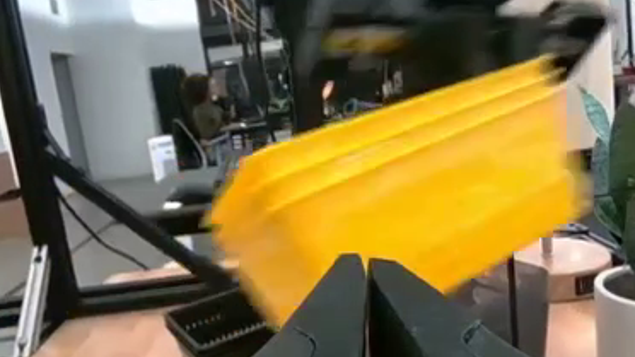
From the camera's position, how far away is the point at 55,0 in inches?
172.32

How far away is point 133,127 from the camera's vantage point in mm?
4448

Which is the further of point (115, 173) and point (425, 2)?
point (115, 173)

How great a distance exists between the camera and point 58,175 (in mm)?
706

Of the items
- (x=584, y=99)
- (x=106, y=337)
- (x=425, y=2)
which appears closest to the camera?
(x=425, y=2)

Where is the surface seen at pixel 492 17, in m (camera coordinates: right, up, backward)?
(0.098, 0.090, -0.311)

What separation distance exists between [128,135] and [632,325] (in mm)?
4410

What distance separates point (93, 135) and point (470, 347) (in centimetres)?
474.5

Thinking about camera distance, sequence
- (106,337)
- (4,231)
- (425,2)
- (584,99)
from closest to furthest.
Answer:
(425,2), (584,99), (106,337), (4,231)

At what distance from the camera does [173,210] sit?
1062 mm

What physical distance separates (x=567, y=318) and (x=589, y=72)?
25.4 cm

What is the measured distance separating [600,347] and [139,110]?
4371 mm

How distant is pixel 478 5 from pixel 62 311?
25.63 inches

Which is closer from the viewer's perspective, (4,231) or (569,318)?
(569,318)

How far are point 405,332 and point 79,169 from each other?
2.359 feet

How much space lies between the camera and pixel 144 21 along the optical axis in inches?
175.31

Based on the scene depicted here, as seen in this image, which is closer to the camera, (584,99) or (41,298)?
(584,99)

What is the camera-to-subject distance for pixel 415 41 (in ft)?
1.004

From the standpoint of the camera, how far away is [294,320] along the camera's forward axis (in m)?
0.075

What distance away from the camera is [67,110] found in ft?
14.505

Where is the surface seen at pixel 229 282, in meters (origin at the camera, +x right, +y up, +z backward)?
(-0.119, -0.140, -0.745)

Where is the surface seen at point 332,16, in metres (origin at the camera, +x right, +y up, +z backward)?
(0.007, 0.084, -0.289)

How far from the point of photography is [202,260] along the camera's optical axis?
2.444ft
